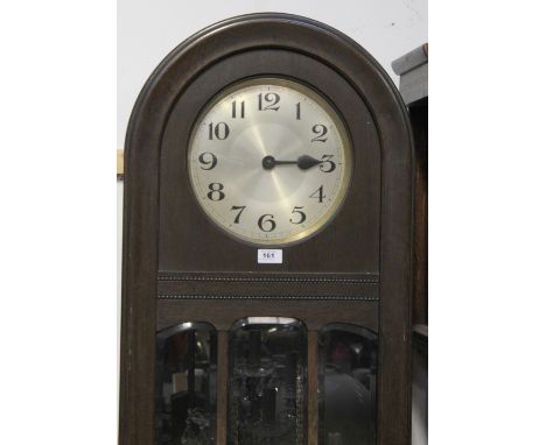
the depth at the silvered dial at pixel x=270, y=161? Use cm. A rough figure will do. Approx. 151 centimeters.
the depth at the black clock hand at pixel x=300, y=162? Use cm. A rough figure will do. Approx. 151 centimeters.
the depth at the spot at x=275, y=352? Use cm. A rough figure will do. Approx. 151 centimeters.
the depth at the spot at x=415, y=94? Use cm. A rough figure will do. Approx. 164 centimeters.
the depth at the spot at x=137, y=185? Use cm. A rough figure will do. Approx. 150 centimeters.
